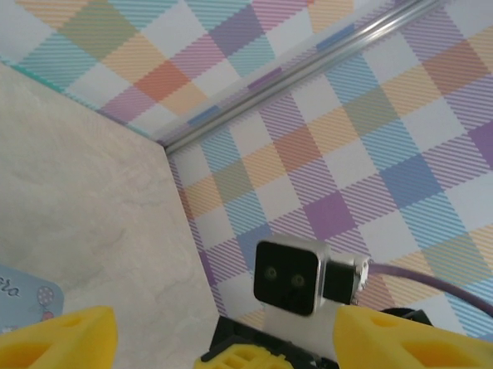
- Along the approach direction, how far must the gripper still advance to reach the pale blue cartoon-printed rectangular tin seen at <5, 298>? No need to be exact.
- Approximately 12 centimeters.
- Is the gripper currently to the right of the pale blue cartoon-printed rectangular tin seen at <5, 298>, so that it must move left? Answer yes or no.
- Yes.
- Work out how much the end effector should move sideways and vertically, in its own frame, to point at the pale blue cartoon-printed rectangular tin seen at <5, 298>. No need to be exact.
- 17 centimeters to the left; 11 centimeters down.
